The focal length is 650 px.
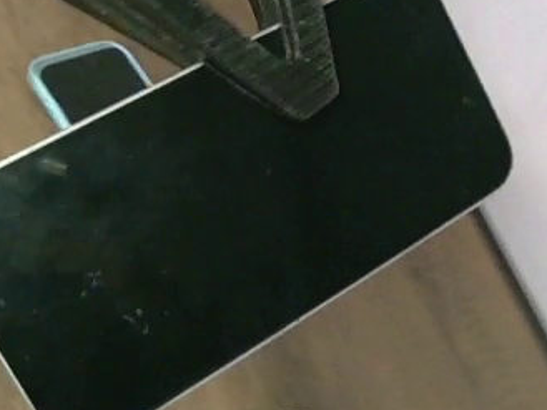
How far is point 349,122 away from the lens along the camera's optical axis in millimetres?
168

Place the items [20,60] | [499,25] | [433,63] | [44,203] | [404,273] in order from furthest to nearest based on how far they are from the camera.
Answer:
[499,25]
[404,273]
[20,60]
[433,63]
[44,203]

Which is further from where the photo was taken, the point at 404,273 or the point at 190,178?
the point at 404,273

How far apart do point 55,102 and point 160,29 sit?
30.5cm

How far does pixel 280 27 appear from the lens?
16.2cm

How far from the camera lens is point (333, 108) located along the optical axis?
167 millimetres

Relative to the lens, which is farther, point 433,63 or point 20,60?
point 20,60

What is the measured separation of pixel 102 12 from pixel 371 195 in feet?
0.278

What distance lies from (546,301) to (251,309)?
0.487m

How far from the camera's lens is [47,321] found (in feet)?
0.486

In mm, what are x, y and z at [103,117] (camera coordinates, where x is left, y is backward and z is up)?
(40, -153, 21)

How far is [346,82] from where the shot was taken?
168 mm

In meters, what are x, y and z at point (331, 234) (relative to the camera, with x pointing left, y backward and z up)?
(-0.015, -0.166, -0.008)

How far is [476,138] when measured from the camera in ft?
0.585

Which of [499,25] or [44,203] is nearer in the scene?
[44,203]

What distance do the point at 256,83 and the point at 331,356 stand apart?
32.3cm

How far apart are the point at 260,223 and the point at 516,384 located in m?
0.419

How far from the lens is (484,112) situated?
0.180 metres

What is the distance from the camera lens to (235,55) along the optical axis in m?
0.153

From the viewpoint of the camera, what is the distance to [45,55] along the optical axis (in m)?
0.451

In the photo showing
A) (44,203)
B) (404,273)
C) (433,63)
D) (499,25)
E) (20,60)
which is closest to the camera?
(44,203)

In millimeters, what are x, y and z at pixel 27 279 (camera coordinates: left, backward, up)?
(55, -147, -17)
